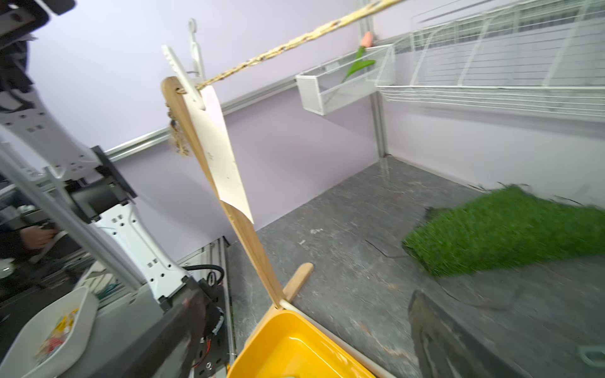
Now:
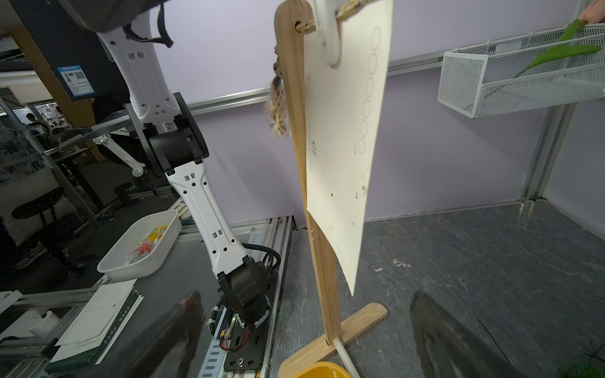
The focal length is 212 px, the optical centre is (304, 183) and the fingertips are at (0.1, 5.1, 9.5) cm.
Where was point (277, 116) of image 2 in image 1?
[180, 144]
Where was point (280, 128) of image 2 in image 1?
[184, 151]
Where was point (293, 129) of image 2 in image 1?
[194, 149]
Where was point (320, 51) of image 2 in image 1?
[194, 103]
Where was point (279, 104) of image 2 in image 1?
[179, 136]
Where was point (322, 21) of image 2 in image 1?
[189, 89]
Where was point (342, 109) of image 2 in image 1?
[215, 130]
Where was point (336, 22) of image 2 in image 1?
[196, 90]
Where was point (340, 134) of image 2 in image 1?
[219, 142]
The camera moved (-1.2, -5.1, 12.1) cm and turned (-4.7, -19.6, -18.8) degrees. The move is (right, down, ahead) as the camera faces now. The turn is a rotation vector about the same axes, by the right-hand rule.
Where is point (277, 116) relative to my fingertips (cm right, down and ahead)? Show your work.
In image 1: (180, 144)
Lens distortion: small
Without the rotation = (180, 144) rotated by (4.7, 19.6, 18.8) degrees = (280, 108)
Shift in y = 108 − 116 = -8 px, too small to triangulate
Depth by eye ≈ 18.6 cm
Right of the camera ≈ -2.3 cm
Down from the camera ≈ -5.5 cm
Offset = (right, down, depth) − fingertips = (-2.3, -5.5, 18.6) − (0.1, 5.1, 9.5) = (-2.4, -10.6, 9.1) cm
Between the fingers? no
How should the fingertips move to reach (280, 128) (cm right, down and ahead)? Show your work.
In image 1: (184, 151)
Lens distortion: small
Without the rotation = (184, 151) rotated by (4.7, 19.6, 18.8) degrees = (282, 115)
Shift in y = 115 − 128 = -13 px
Pixels from centre = 115 − 183 = -68 px
Depth = (focal length × move down − pixels from centre × move ahead) / shift = (212 × (-5.1) − (-68) × 12.1) / (-13) = (-1081.2 − (-822.8)) / (-13) = -258.4 / (-13) = 19.9 cm
Right of the camera ≈ -2.2 cm
Down from the camera ≈ -4.9 cm
Offset = (right, down, depth) − fingertips = (-2.2, -4.9, 19.9) − (0.1, 5.1, 9.5) = (-2.3, -10.0, 10.4) cm
Between the fingers? no
